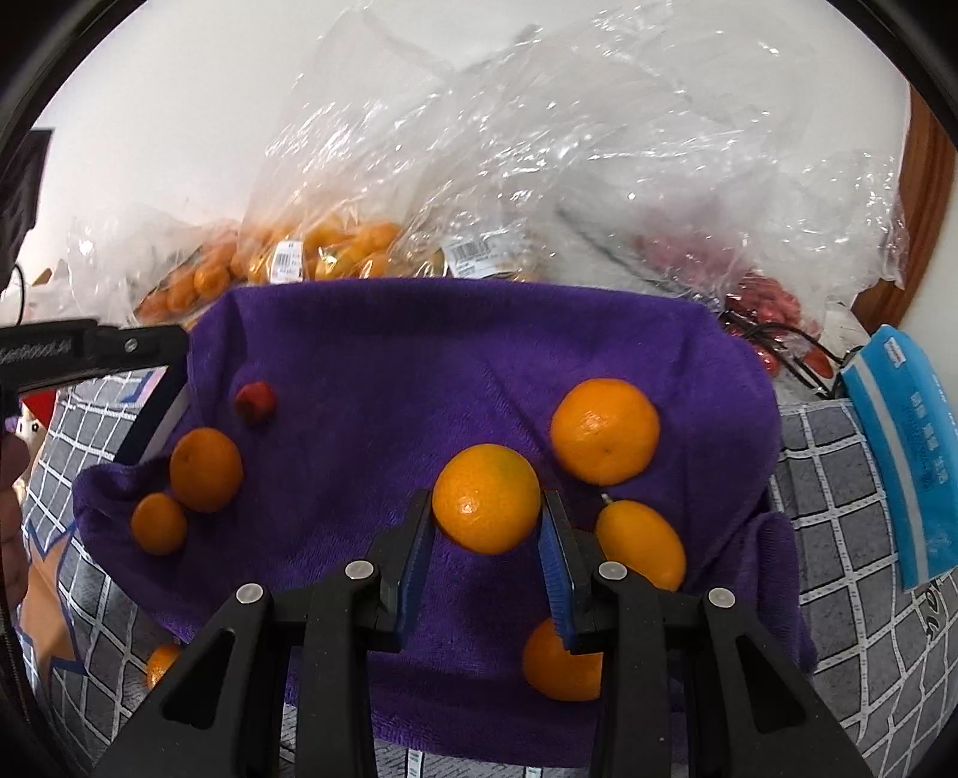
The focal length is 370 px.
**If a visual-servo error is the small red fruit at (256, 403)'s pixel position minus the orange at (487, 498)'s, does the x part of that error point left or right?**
left

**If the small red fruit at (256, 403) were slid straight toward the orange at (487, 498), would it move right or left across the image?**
right

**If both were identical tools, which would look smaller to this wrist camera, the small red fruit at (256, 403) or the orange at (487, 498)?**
the small red fruit

